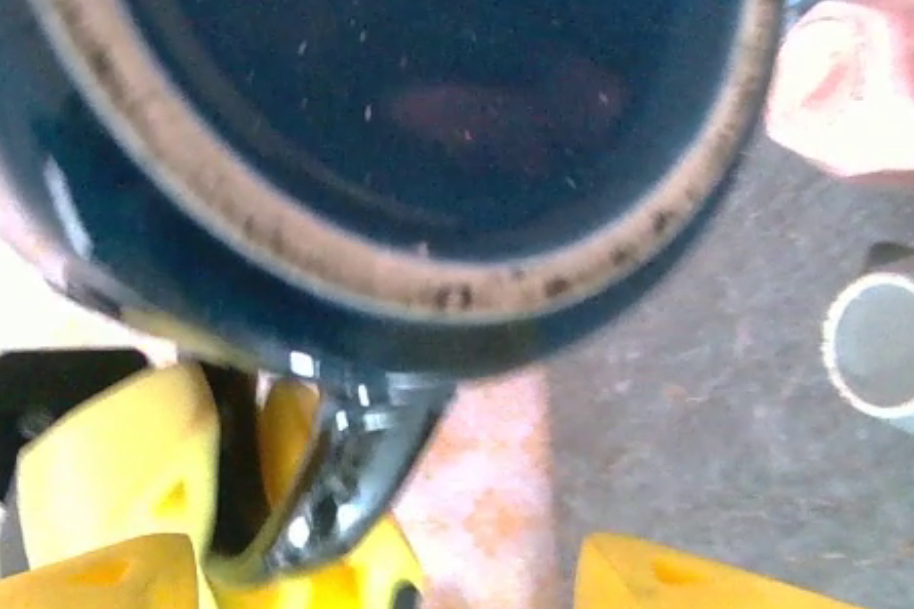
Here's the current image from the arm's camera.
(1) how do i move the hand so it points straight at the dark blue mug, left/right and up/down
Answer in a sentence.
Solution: Move 0.2 centimetres to the left and 5.8 centimetres up to align with the dark blue mug.
